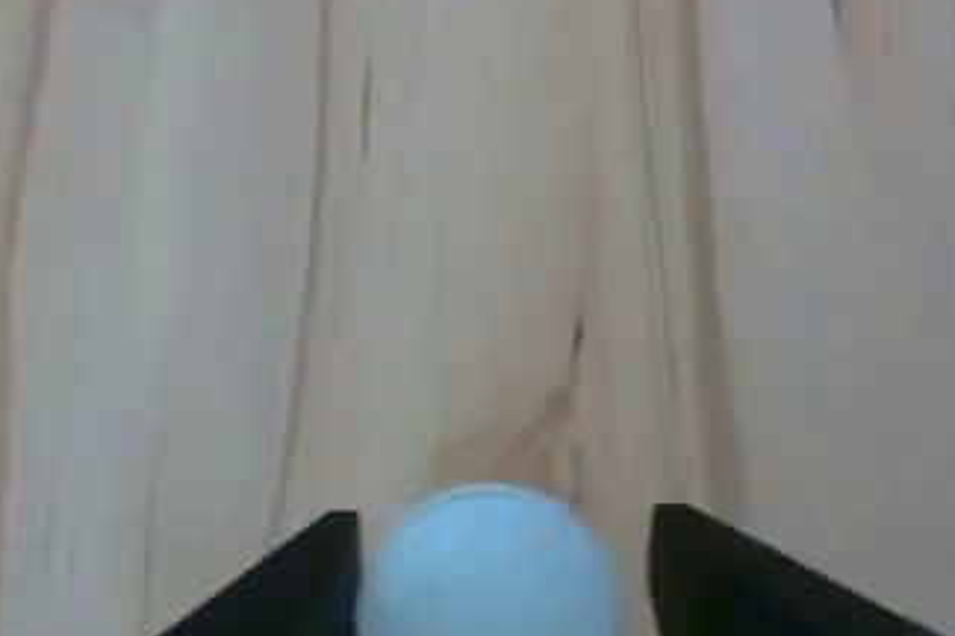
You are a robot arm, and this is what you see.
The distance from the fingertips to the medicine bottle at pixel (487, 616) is 1.7 cm.
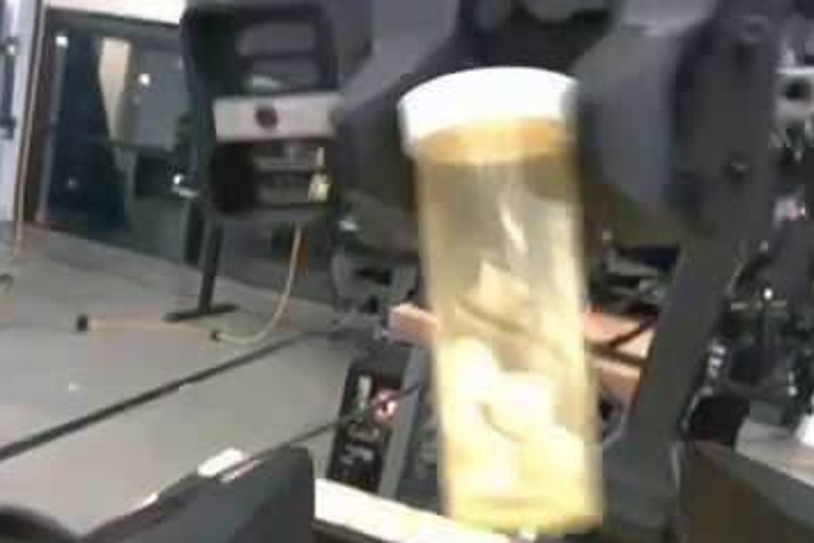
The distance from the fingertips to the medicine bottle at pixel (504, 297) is 2.7 cm.
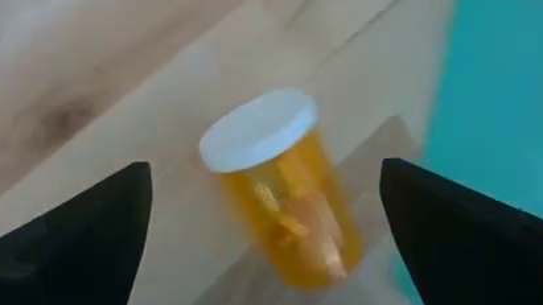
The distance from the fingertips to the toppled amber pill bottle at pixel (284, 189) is 4.4 cm.
